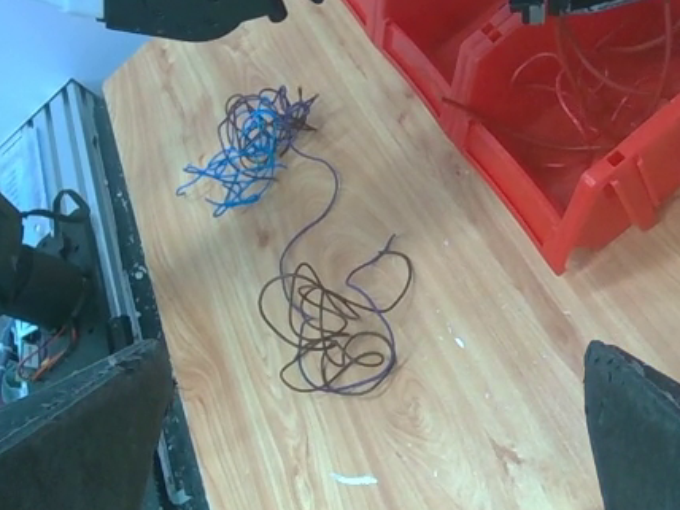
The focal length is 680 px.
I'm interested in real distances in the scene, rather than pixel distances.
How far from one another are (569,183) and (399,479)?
205 millimetres

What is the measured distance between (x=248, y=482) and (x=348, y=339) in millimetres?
118

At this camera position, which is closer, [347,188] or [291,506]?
[291,506]

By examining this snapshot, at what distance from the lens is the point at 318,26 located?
2.007ft

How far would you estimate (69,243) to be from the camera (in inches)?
26.74

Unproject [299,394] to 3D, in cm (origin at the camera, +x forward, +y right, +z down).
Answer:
(46.6, -2.7, 9.5)

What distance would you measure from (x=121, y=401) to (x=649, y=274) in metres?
0.315

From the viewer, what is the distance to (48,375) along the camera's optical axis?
62.0 cm

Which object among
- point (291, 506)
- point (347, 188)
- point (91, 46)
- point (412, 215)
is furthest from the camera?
point (91, 46)

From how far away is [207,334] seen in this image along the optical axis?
54.0 cm

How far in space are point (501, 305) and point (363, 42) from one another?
0.901 ft

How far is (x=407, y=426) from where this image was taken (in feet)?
1.344

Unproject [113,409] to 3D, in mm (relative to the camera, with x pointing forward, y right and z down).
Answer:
(124, -40, 27)

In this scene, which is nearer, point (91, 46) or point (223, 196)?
point (223, 196)

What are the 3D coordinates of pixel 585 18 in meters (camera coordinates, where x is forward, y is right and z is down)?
(0.390, 0.143, -0.138)

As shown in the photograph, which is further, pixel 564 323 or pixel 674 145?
pixel 564 323

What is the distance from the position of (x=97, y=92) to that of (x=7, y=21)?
0.122 m

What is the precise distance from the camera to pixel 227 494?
0.467 meters

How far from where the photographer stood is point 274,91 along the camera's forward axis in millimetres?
604

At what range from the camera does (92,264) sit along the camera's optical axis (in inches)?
25.49

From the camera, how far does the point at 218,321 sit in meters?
0.538

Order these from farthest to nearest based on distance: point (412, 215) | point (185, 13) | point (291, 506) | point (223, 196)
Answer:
point (223, 196) > point (412, 215) > point (291, 506) > point (185, 13)

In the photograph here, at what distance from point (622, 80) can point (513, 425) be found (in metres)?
0.222
